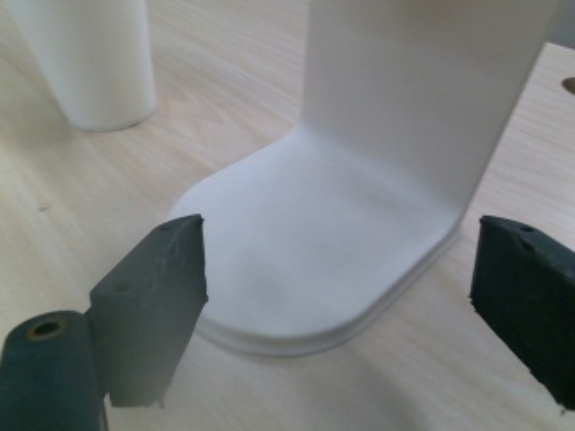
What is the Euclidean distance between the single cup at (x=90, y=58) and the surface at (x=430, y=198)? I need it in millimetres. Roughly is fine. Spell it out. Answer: one hundred ninety-one millimetres
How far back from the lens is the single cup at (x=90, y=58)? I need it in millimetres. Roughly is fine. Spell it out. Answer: two hundred thirteen millimetres
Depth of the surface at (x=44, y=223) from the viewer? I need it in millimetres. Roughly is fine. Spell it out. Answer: one hundred eighty-three millimetres
